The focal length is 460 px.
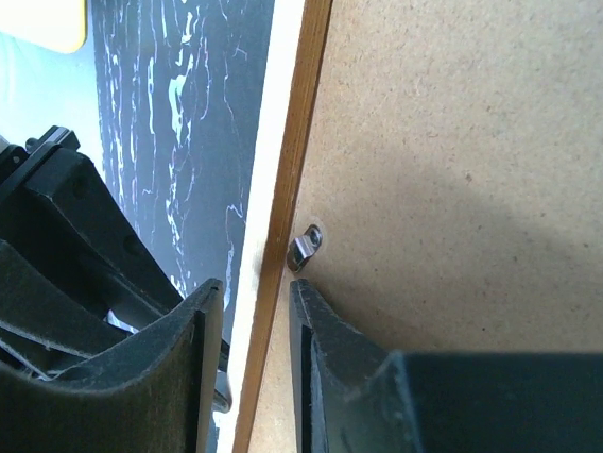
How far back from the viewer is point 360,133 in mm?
119

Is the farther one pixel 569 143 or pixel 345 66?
pixel 345 66

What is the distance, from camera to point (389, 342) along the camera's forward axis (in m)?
0.121

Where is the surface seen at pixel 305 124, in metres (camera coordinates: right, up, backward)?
(0.001, 0.029, -0.135)

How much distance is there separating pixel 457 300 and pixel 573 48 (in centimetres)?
5.2

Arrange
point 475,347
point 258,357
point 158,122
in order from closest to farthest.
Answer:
point 475,347 < point 258,357 < point 158,122

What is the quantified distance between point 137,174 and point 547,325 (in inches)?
13.76

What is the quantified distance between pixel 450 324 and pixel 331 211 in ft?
0.155

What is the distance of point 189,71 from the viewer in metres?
0.241

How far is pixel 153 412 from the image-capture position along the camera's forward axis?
0.240 ft

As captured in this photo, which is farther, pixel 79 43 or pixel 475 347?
pixel 79 43

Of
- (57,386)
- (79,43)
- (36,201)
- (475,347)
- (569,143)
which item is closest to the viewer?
(57,386)

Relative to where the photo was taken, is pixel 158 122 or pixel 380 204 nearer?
pixel 380 204

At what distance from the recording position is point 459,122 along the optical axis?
0.307ft

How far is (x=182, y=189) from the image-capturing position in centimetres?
28.1

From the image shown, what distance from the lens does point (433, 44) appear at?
0.096 meters

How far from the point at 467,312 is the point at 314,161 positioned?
6.2 centimetres

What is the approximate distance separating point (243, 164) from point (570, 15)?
0.475 feet

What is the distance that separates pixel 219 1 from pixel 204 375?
159mm

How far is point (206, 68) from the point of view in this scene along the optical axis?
0.724 feet

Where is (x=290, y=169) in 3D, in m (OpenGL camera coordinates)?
(-0.004, 0.017, -0.141)

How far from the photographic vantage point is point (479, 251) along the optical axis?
94 millimetres

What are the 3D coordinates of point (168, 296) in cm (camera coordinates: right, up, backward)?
(-5.7, -3.0, -19.2)
